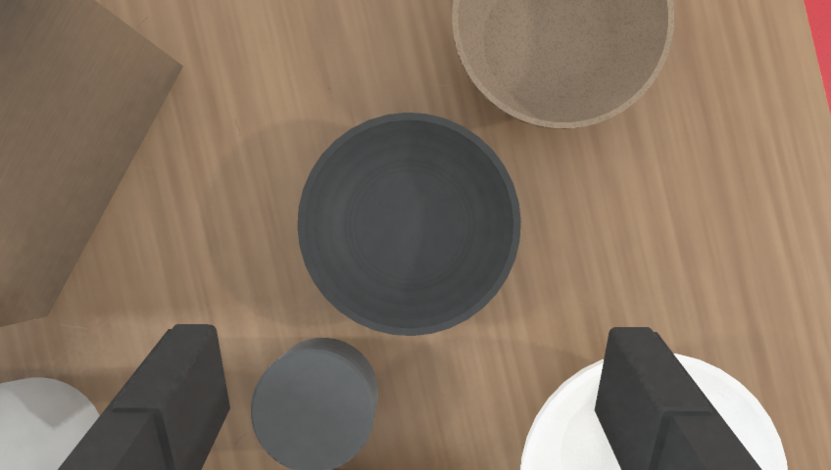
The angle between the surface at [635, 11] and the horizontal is 57°.
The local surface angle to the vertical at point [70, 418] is 8°.
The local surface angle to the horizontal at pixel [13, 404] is 82°.
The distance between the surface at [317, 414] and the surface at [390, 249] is 7.3 centimeters.
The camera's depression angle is 90°.
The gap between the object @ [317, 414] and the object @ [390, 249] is 1.4 centimeters.
